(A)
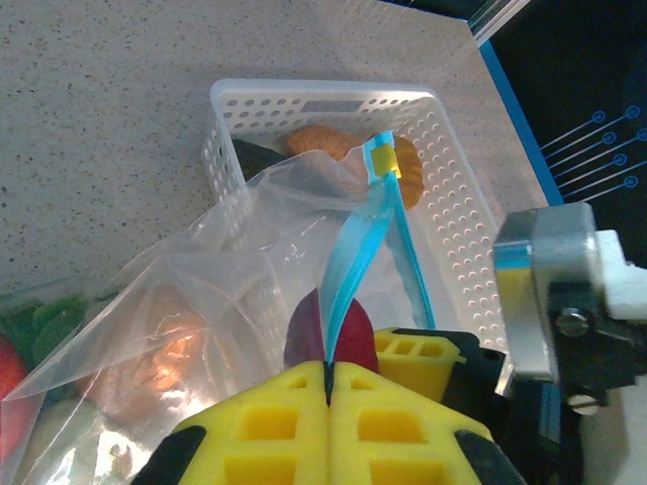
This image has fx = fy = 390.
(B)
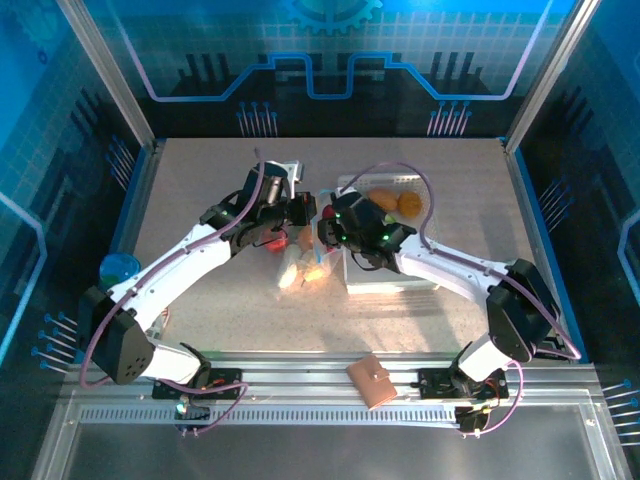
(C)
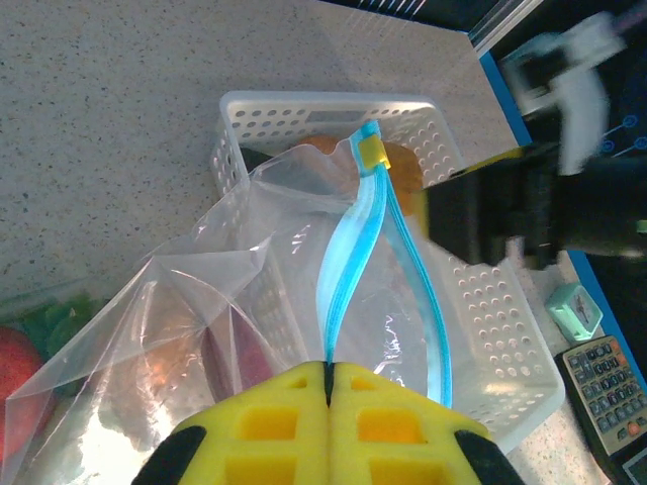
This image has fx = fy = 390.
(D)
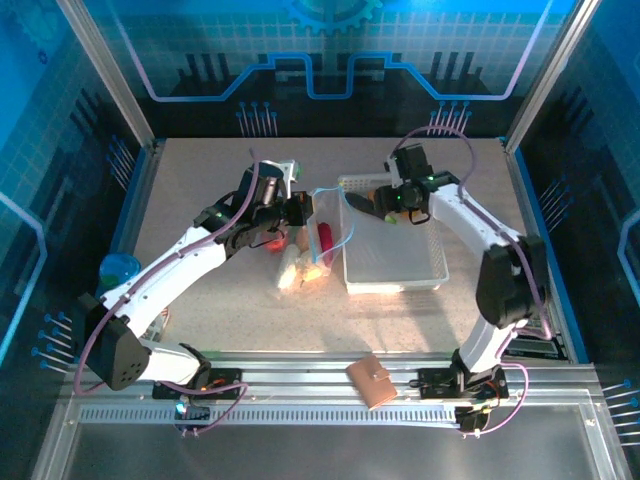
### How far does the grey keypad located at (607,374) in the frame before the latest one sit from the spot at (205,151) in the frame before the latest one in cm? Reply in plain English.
Roughly 57.4 cm.

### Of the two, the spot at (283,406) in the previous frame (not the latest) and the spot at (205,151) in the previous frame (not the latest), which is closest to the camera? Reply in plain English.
The spot at (283,406) in the previous frame (not the latest), I think.

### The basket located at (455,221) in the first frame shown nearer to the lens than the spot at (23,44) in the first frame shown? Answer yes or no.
no

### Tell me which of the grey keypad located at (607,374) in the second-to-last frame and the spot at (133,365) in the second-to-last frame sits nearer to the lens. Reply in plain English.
The spot at (133,365) in the second-to-last frame is nearer.

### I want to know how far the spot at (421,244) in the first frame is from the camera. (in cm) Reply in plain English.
The depth is 45.0 cm.

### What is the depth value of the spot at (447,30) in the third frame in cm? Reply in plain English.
Close to 67.4 cm.

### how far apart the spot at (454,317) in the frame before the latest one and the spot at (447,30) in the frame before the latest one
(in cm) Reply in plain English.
Looks like 51.1 cm.

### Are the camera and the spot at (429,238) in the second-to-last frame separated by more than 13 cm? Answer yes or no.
yes

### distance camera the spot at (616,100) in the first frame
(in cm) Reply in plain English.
About 58.2 cm.

